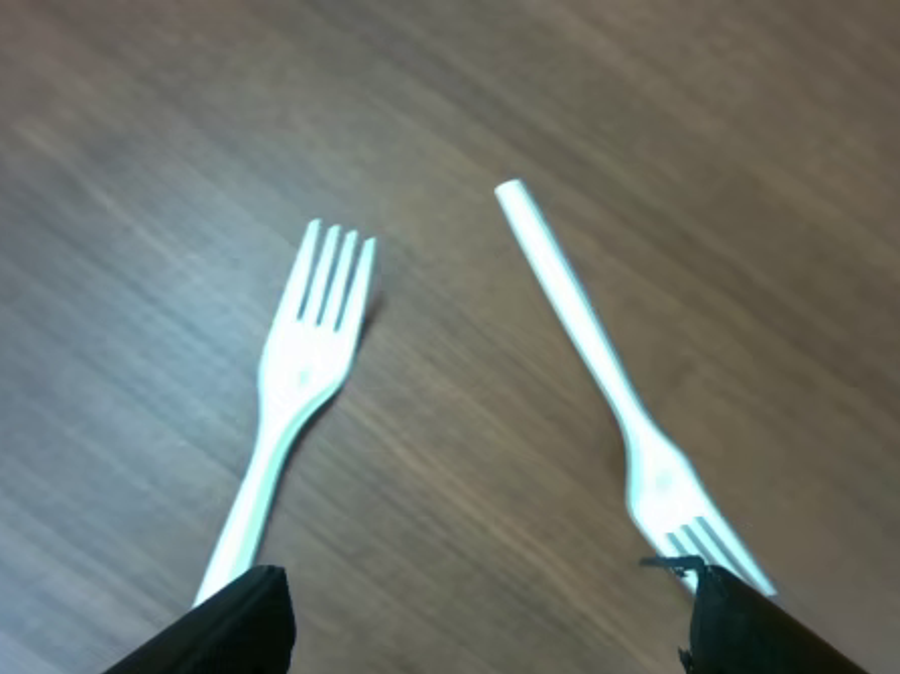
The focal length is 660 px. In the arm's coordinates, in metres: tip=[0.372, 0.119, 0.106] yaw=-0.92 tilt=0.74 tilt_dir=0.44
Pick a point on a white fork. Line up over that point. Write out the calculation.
White fork: at (307, 354)
Spot straight below the gripper: (422, 568)
Offset right in the image ≈ -0.041 m
Offset up in the image ≈ 0.067 m
Image right, in the arm's axes = (cos(yaw), sin(yaw)) = (cos(-0.92), sin(-0.92)) = (0.606, -0.796)
Image up, in the arm's axes = (-sin(yaw), cos(yaw)) = (0.796, 0.606)
Move = offset right · image right + offset up · image up = -0.041 · (0.606, -0.796) + 0.067 · (0.796, 0.606) = (0.028, 0.073) m
Goal = tip + move = (0.372, 0.119) + (0.028, 0.073) = (0.400, 0.192) m
Length of the move = √(0.028² + 0.073²) = 0.078 m
Already lined up (within 0.02 m)? 0.078 ≥ 0.02, so no
